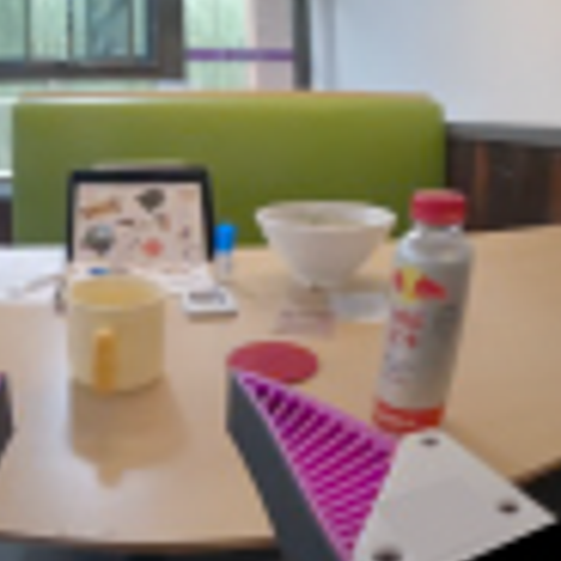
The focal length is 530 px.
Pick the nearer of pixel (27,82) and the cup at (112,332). cup at (112,332)
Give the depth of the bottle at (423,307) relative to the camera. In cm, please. 37.5
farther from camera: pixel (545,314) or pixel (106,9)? pixel (106,9)
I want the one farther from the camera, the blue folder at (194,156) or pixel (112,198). no blue folder in view
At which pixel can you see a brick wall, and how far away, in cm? brick wall not found
